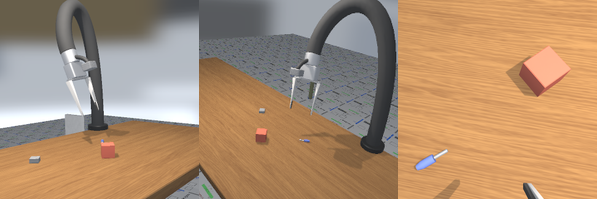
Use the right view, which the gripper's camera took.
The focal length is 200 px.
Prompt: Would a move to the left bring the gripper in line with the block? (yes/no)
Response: no

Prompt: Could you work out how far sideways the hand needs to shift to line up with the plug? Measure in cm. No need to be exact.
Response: 4 cm left

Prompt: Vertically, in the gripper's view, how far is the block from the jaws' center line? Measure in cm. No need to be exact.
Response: 8 cm up

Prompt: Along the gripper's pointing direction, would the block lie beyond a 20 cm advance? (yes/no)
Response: no

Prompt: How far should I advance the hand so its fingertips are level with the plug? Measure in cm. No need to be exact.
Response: 10 cm

